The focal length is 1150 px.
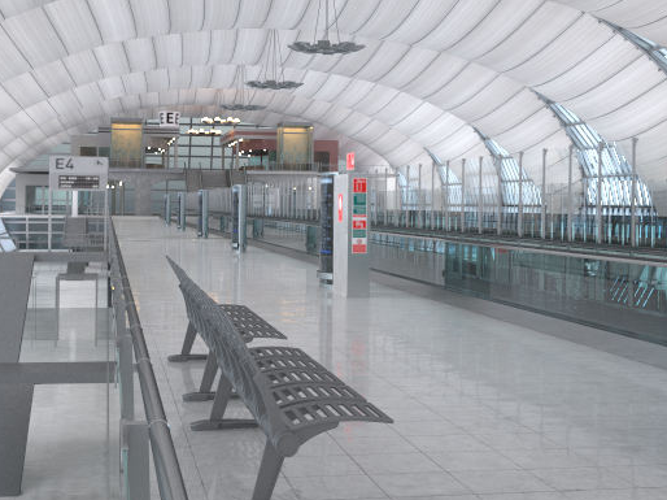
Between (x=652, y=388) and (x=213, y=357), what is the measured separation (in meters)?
3.31

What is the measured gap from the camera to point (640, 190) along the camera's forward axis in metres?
13.8

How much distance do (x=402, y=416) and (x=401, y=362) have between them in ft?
8.25

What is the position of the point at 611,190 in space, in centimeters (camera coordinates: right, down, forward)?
(351, -76, 1453)

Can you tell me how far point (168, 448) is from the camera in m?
2.18

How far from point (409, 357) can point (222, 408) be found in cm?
362

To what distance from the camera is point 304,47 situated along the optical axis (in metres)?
57.2

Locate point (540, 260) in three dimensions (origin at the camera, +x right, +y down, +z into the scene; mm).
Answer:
(2300, 111, 12826)

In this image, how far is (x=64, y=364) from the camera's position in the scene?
24.5 meters

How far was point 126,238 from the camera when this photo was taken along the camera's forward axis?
4376 cm

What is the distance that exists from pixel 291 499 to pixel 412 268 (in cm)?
1296

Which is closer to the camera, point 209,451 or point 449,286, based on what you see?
point 209,451

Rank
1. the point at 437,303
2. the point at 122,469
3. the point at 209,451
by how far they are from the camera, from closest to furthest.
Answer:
the point at 122,469 → the point at 209,451 → the point at 437,303

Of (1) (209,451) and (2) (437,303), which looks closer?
(1) (209,451)

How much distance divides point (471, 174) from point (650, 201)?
22.3 ft

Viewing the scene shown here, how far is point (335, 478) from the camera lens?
18.9 feet

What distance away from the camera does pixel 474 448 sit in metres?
6.51

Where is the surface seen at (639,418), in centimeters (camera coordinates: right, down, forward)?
(196, 108, 748)

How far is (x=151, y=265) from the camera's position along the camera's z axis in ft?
81.8

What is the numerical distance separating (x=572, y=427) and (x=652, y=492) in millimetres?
1596

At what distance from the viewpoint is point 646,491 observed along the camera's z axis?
5.59 meters

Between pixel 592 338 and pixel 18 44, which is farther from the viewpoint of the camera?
pixel 18 44

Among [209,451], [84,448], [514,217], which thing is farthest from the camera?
[84,448]
